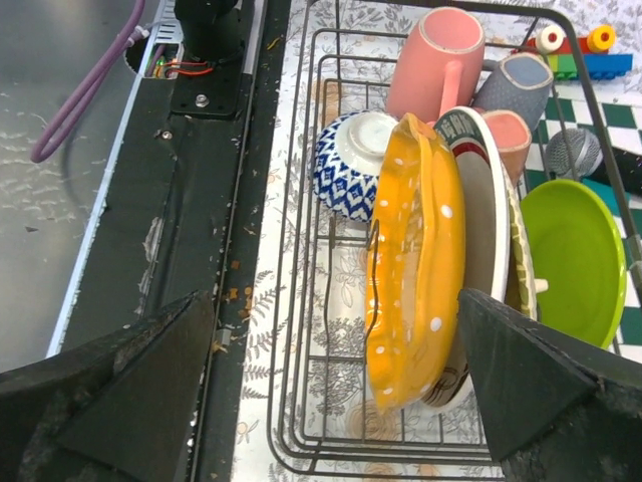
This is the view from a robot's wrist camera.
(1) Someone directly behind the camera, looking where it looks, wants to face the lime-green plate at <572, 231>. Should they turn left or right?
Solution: right
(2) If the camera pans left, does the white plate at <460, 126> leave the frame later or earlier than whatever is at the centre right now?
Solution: earlier
